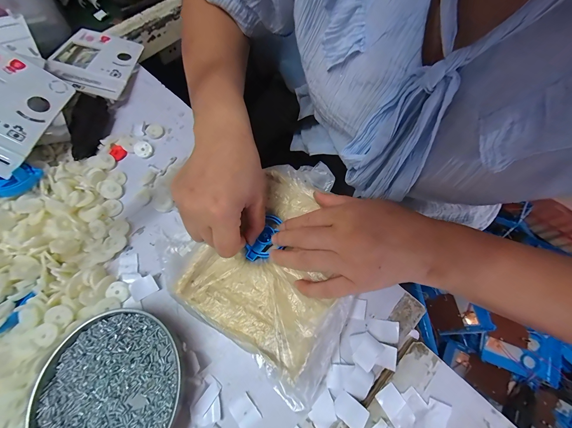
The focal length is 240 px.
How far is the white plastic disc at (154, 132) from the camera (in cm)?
35.4
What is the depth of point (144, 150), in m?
0.338
